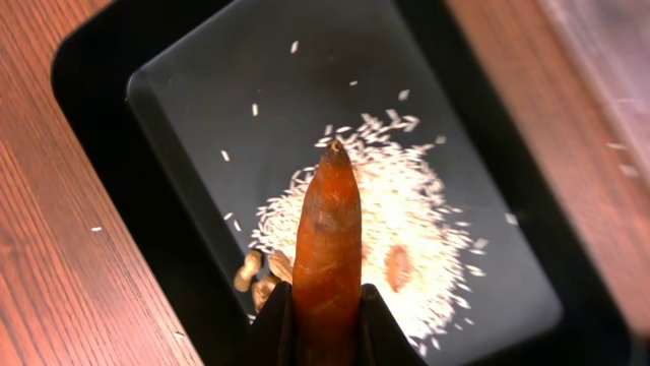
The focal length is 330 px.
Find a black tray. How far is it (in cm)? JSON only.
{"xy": [175, 228], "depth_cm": 19.8}
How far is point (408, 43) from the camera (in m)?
0.178
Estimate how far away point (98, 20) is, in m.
0.184
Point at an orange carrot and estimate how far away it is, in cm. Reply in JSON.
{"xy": [328, 244], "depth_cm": 8.2}
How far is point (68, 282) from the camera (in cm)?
22.8
